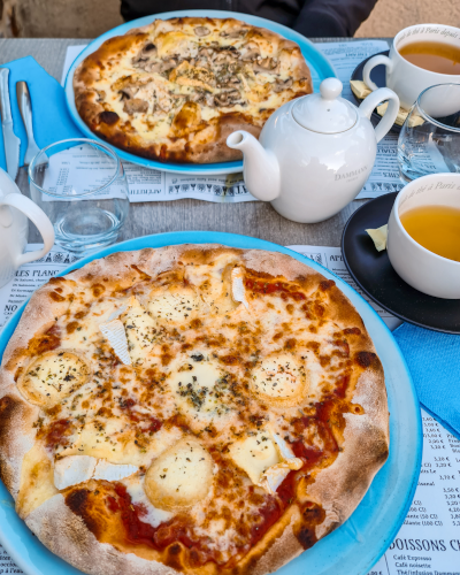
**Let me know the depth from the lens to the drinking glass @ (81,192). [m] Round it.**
Roughly 0.80 m

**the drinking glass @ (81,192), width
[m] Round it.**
Roughly 0.09 m

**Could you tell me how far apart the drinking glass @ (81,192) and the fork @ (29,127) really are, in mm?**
Roughly 125 mm

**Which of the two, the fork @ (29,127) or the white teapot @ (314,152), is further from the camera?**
The fork

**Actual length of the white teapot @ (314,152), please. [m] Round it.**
Roughly 0.17 m

